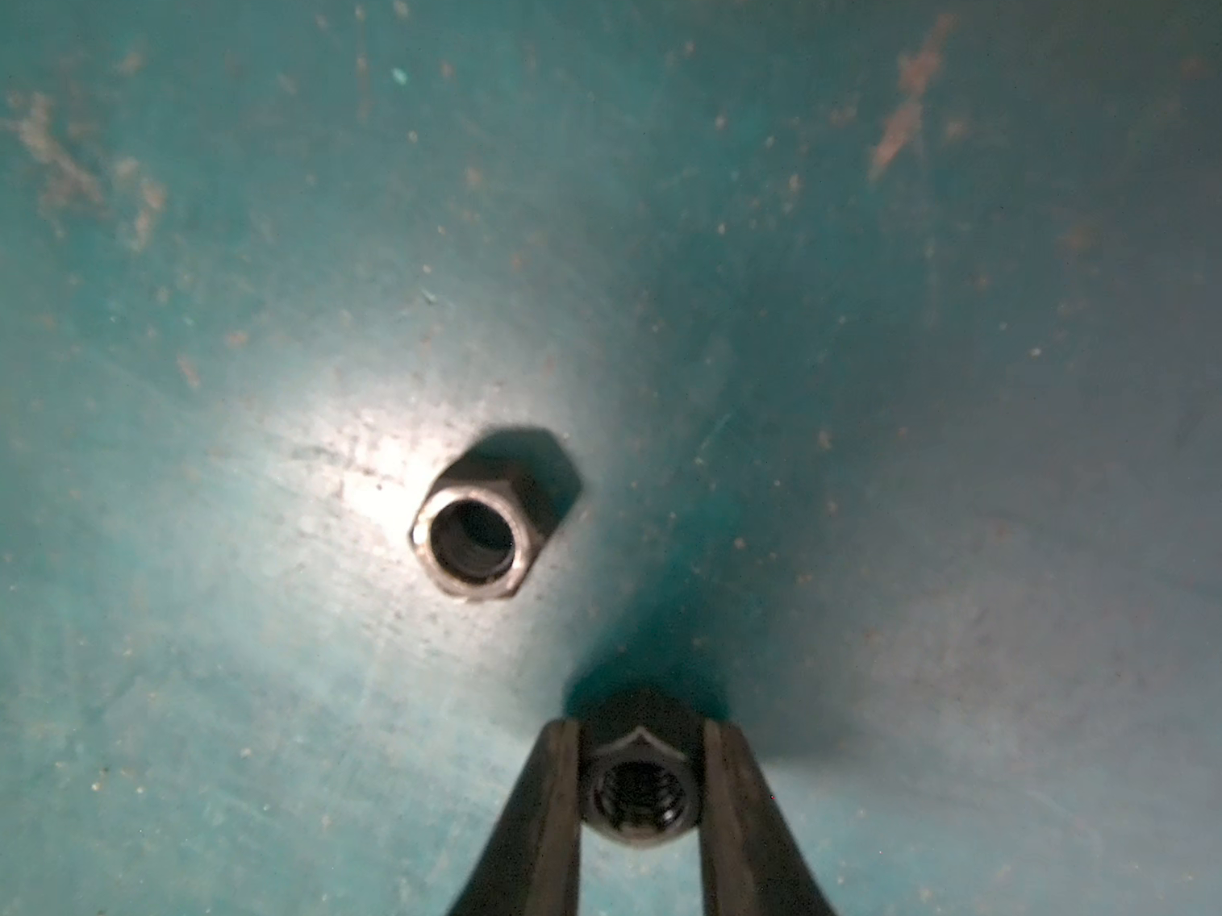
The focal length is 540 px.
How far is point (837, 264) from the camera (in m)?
0.072
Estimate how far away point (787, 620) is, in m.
0.087
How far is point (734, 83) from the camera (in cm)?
6.8
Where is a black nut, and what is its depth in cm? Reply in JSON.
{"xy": [641, 735], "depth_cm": 8.3}
